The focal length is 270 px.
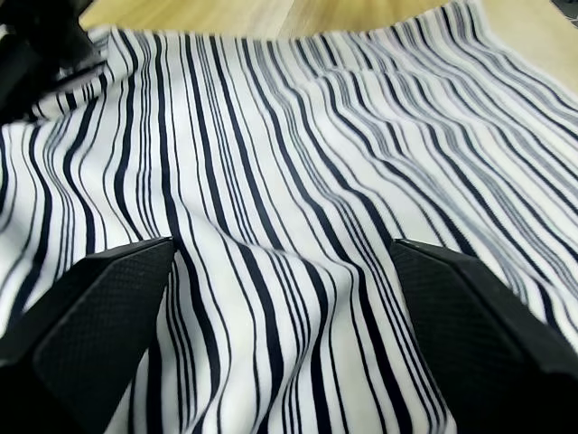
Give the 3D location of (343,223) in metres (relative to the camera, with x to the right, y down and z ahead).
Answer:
(0.022, -0.004, 0.113)

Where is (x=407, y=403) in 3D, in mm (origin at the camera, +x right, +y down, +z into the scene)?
(34, 49, 78)

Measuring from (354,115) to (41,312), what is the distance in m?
0.157

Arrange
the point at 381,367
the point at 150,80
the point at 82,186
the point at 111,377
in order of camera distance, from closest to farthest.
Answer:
the point at 111,377
the point at 381,367
the point at 82,186
the point at 150,80

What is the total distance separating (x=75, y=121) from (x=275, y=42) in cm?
14.0

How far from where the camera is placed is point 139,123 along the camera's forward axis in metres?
0.150

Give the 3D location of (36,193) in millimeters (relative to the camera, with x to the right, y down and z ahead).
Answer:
(-107, -17, 114)

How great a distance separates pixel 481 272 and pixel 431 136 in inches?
4.18

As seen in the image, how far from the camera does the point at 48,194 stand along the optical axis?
0.115 m

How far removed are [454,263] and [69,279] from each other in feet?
0.288

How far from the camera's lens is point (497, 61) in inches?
7.26

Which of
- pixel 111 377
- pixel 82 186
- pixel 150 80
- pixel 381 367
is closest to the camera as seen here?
pixel 111 377

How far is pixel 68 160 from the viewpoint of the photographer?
0.426ft

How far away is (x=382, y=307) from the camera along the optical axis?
0.093 meters

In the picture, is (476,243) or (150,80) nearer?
(476,243)

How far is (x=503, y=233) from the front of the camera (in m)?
0.111

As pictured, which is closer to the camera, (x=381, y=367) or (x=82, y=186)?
(x=381, y=367)

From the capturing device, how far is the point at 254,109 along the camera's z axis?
15.8 cm

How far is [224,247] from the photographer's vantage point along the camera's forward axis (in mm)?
102

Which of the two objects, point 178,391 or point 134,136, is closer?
point 178,391

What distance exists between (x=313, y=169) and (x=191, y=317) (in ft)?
0.279

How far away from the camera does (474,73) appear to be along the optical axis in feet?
0.589

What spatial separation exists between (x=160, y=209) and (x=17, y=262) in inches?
1.91
